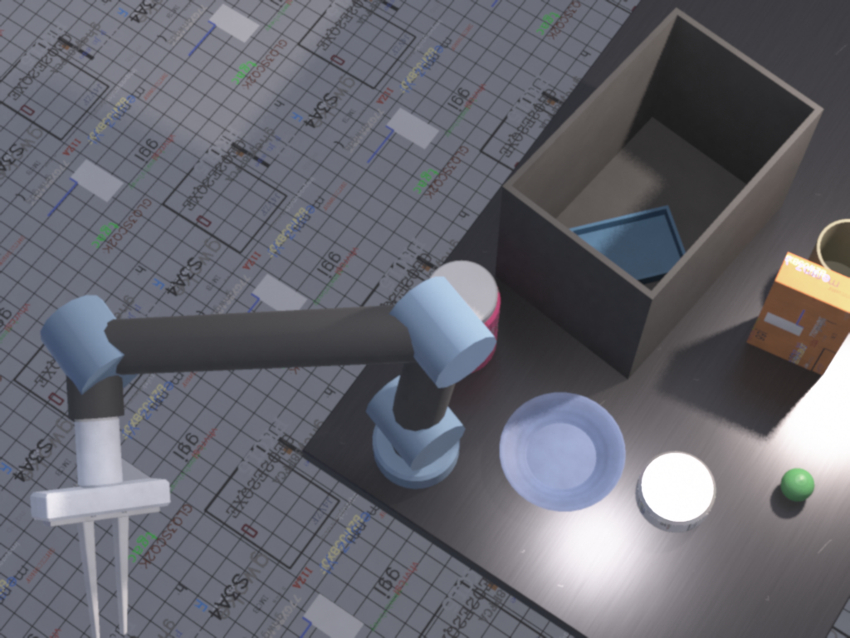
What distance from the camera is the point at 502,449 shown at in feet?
5.73

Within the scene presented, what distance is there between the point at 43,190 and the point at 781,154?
145.8cm

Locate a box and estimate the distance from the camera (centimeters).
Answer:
(804, 315), 170.1 centimeters

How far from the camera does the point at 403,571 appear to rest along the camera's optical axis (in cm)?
242.1

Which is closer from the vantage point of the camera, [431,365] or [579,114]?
[431,365]

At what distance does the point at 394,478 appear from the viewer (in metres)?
1.73

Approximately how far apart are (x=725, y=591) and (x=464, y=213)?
111.4cm

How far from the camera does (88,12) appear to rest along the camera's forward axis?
284.5 cm

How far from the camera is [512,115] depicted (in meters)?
2.75

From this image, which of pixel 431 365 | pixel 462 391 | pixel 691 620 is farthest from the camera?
pixel 462 391

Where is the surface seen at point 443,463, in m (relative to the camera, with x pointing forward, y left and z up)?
(1.725, -0.021, -0.158)

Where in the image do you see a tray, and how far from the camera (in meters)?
(637, 242), 1.866 meters

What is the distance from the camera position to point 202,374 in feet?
8.39

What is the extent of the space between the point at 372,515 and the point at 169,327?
3.182ft

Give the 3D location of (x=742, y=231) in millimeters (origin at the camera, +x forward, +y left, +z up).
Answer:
(1779, -360, 99)

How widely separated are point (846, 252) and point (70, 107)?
4.867ft

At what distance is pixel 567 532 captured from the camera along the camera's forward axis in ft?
5.67

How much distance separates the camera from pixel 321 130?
274.2 centimetres

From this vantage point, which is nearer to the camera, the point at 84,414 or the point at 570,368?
the point at 84,414
